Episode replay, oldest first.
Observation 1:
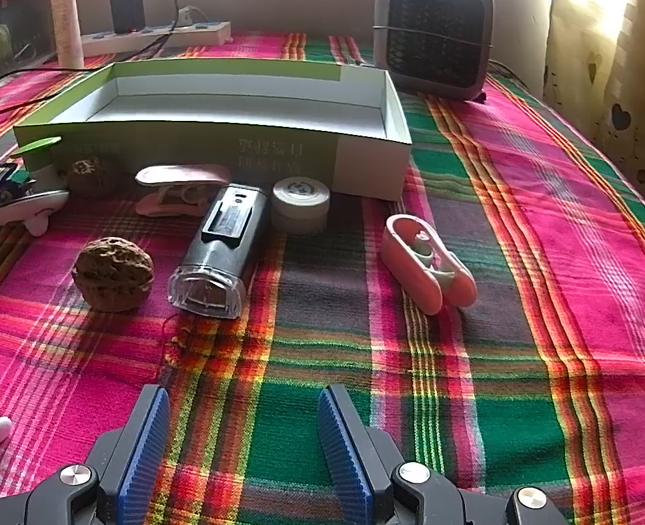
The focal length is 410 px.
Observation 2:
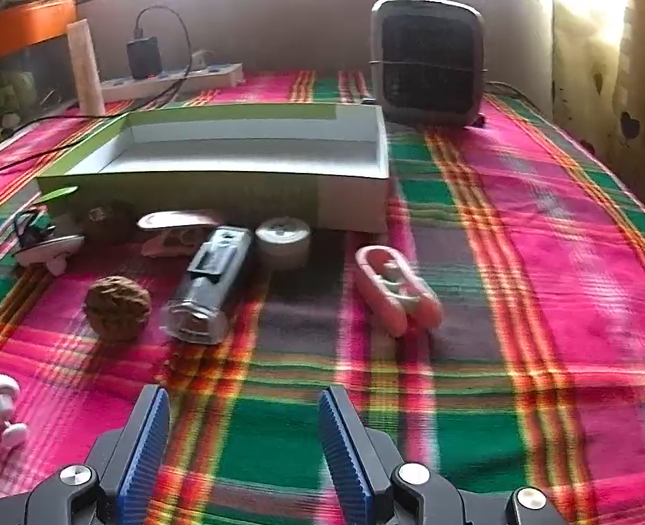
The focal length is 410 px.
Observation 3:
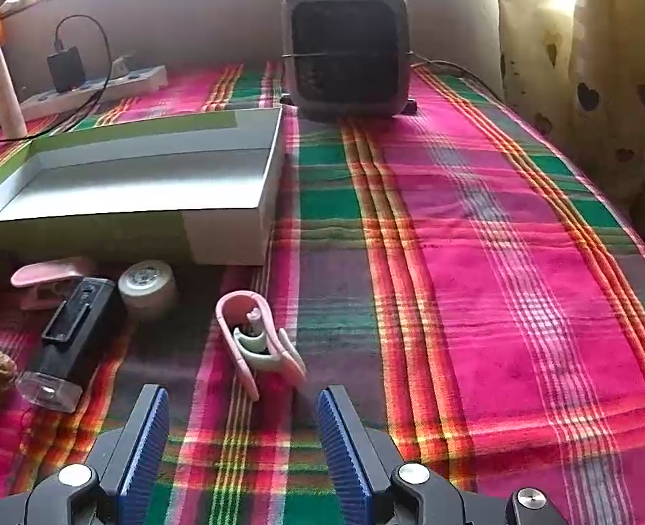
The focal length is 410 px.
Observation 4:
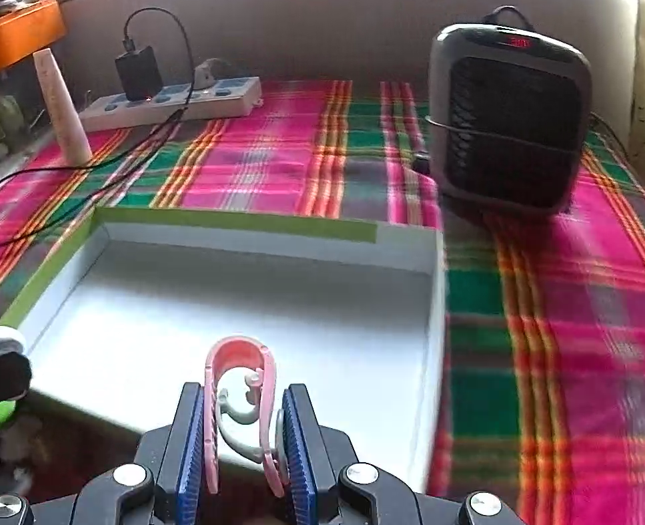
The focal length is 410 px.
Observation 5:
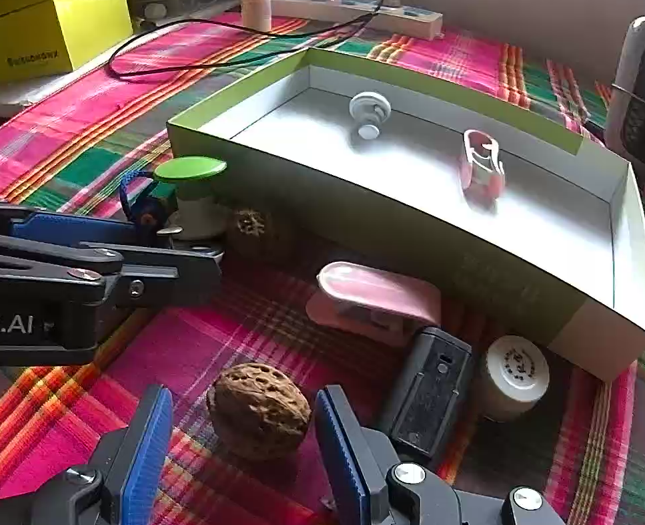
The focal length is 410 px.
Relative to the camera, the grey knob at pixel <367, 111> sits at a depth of 245mm.
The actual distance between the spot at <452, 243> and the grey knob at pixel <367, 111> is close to 131mm.
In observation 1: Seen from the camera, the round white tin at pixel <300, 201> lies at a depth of 181mm.
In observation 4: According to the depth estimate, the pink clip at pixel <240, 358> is 121mm from the camera.
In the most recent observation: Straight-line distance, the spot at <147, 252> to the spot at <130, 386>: 54mm.
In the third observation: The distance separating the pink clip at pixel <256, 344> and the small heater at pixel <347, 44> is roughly 291mm.
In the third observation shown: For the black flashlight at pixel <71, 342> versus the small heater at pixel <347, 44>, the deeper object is the small heater.
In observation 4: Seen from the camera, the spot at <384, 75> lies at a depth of 538mm.
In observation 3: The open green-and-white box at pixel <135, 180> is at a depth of 288mm.
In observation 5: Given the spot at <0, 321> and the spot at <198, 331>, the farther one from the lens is the spot at <198, 331>.
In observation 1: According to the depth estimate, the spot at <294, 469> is 110mm from the camera.
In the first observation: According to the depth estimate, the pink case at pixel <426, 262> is 168mm from the camera.
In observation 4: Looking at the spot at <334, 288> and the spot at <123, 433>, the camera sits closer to the spot at <123, 433>.
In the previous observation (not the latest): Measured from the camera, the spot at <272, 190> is 327mm away.
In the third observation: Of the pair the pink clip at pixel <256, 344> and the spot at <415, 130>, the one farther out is the spot at <415, 130>.
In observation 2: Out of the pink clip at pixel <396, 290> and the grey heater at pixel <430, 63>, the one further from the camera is the grey heater.
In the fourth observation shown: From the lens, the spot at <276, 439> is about 108mm away.
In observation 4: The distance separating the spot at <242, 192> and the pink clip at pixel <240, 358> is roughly 227mm.
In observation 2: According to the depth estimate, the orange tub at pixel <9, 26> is 441mm from the camera.
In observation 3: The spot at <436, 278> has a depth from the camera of 204mm.
